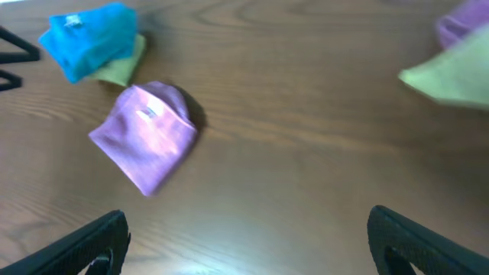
The distance from the fingertips to the green cloth at pixel [451, 79] is 32.7 centimeters.
The left/right gap between the gripper fingers and the lilac cloth at pixel [145, 134] measures 15.1 centimeters left.
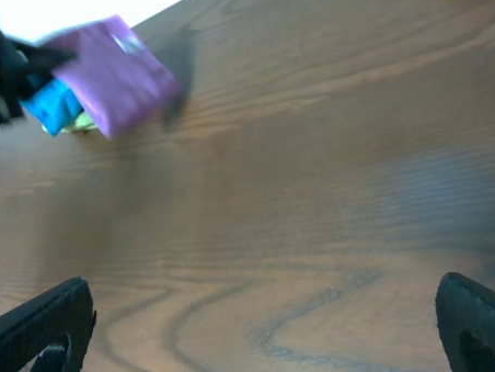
The distance from the fingertips to the lilac cloth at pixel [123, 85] is 39.2 centimeters.
